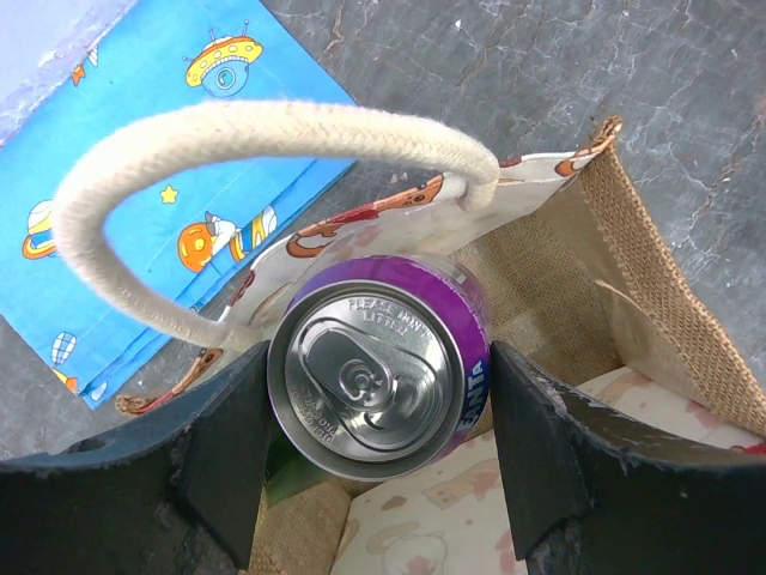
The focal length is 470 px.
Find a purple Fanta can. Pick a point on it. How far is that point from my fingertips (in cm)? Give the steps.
Where the fingertips would meet: pixel (382, 347), depth ≈ 14.9 cm
Purple Fanta can: pixel (378, 352), depth ≈ 12.4 cm
Forward = object depth - fingertip depth = 12.4 - 14.9 = -2.5 cm
Right of the fingertips ≈ -0.1 cm
Down from the fingertips ≈ -0.2 cm
Total distance = √(forward² + right² + down²) = √((-2.5)² + (-0.1)² + (-0.2)²) = 2.5 cm
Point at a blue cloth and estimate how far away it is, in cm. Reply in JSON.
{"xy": [193, 218], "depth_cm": 32.0}
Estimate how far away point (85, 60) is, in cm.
31.9
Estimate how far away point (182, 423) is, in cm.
8.3
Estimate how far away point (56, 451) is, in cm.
34.8
